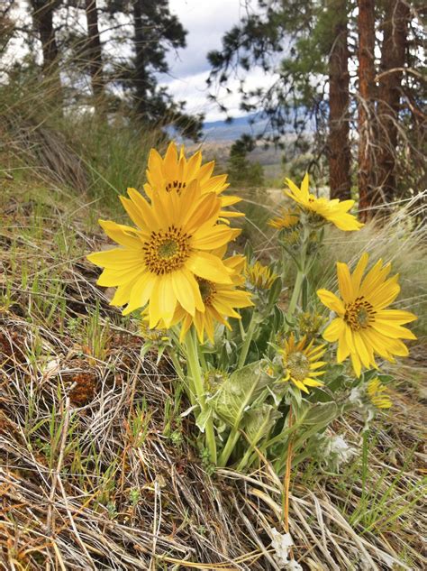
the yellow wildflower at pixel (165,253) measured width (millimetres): 76
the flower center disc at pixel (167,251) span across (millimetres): 24
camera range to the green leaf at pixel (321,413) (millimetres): 451
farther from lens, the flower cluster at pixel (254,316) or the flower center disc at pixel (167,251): flower cluster
